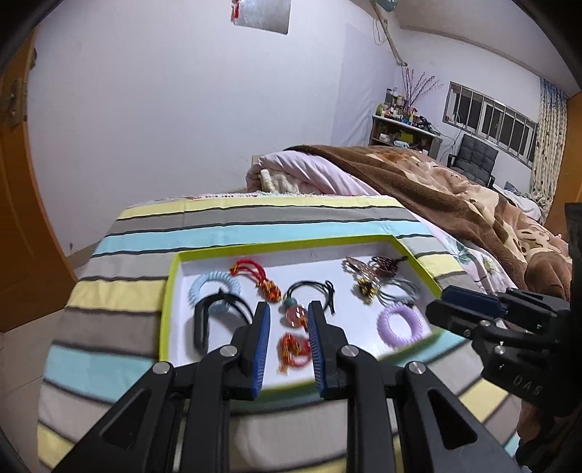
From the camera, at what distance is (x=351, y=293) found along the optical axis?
0.240m

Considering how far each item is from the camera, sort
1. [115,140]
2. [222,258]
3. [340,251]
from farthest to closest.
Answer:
[115,140] > [340,251] > [222,258]

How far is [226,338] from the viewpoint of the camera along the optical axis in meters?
0.183

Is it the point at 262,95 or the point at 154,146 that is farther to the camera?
the point at 262,95

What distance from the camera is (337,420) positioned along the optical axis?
5.27 inches

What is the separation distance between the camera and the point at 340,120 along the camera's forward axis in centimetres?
167.3

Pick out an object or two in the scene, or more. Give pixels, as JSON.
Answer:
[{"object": "pale blue coil tie", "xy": [215, 287]}, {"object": "purple coil tie", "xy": [400, 324]}, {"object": "black bangle", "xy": [204, 320]}]

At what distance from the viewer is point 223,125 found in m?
1.101

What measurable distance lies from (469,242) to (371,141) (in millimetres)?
2054

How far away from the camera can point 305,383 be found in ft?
0.517

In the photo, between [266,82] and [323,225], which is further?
[266,82]

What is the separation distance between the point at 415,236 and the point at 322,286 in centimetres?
22.5

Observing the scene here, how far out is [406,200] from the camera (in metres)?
0.593

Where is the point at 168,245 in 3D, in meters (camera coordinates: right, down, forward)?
(-0.163, -0.007, 0.278)

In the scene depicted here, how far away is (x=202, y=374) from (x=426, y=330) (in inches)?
9.16

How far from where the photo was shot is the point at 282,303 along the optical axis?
221 millimetres

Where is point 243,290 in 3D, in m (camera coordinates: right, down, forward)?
(-0.045, 0.042, 0.230)

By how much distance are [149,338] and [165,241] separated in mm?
156
